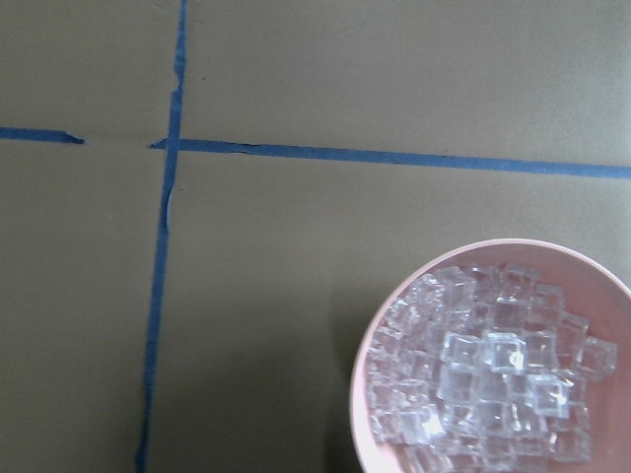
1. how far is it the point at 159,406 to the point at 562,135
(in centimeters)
Roughly 41.0 centimeters
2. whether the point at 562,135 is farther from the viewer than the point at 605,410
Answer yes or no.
Yes
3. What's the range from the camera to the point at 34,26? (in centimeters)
Roughly 38.9 centimeters
